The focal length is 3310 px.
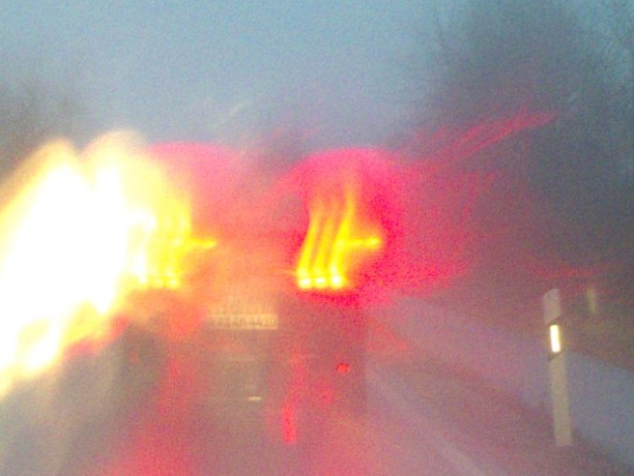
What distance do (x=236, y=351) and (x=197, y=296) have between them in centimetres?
45

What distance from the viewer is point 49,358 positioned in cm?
2169

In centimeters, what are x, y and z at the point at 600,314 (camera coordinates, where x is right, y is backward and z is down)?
(195, -2274, 52)

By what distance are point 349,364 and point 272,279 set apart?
2.47 feet

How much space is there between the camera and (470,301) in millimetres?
21675

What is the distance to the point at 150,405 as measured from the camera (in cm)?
2167

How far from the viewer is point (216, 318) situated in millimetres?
21627

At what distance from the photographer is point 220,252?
21756 millimetres

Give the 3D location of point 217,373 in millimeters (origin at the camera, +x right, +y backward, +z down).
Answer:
(-650, -21702, 885)

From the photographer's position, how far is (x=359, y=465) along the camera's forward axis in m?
21.7

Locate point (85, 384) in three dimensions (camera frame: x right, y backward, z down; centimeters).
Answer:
(-152, -2168, 95)

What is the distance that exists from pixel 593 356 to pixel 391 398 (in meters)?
1.73

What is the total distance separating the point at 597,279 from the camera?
2278cm

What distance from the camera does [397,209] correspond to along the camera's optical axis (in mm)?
21797

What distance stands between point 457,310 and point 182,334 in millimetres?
1818

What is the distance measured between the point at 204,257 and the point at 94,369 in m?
1.02

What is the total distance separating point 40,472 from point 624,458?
4093 mm

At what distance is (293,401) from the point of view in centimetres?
2200
